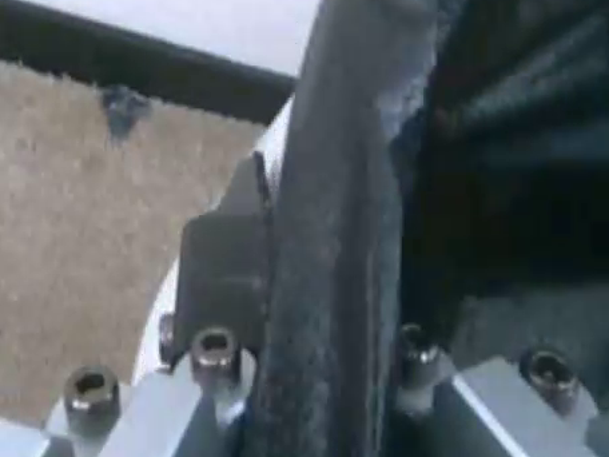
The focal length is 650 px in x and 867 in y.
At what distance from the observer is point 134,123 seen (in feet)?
1.979

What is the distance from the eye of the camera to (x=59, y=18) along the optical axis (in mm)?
551

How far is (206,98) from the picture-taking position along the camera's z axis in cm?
63.8

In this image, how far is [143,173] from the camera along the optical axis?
58.8cm

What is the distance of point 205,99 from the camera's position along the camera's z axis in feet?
2.090

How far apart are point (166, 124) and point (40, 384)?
0.226m

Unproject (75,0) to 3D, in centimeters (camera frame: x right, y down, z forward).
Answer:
(-20.2, -15.0, 54.5)

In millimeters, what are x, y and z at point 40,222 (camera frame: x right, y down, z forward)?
(-221, -3, 525)

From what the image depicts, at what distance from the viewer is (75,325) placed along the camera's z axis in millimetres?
506

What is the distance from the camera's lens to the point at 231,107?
2.137 feet

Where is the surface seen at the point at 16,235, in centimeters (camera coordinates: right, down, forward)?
(-23.5, 0.5, 51.1)

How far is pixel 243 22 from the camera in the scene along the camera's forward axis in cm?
58.8

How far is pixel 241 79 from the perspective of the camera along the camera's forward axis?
633 millimetres
